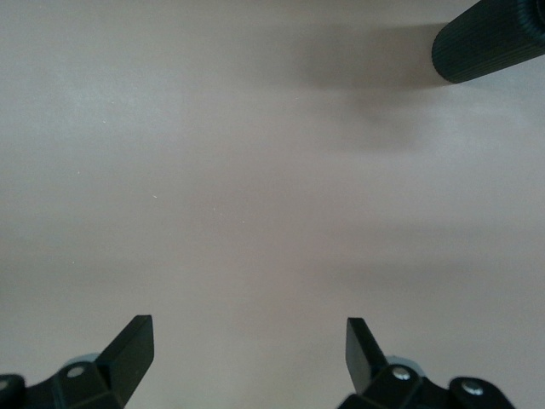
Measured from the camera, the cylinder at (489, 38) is 39 cm away.
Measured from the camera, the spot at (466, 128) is 55 cm away.
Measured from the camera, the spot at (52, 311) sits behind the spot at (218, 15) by 8 cm.
